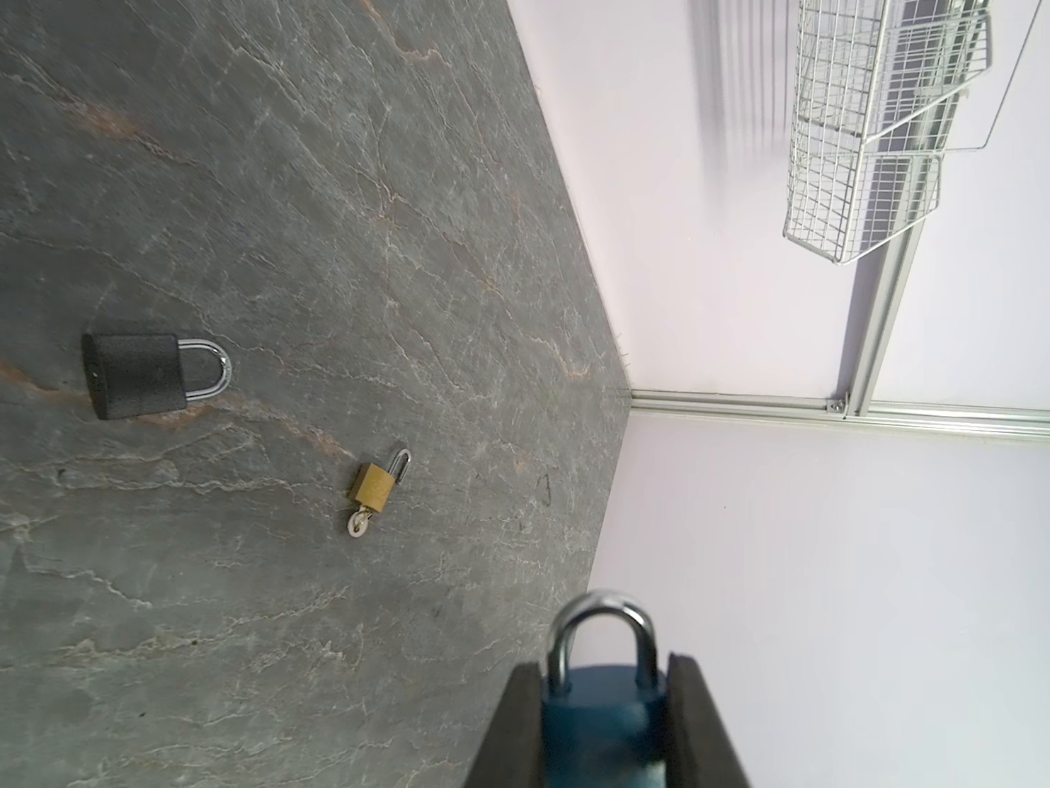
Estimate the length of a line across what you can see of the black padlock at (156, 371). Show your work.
True size ≈ 3.1 cm
Endpoints: (156, 334), (156, 412)
Size in the image = 412 - 334 = 78 px
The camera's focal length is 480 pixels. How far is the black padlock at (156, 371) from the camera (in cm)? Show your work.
Depth = focal length × true size / size in the image = 480 × 3.1 / 78 = 19.1 cm
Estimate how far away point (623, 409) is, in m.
0.858
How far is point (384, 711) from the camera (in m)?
0.354
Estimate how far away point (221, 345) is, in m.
0.236
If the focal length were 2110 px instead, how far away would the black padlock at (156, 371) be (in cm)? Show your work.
Depth = focal length × true size / size in the image = 2110 × 3.1 / 78 = 83.9 cm
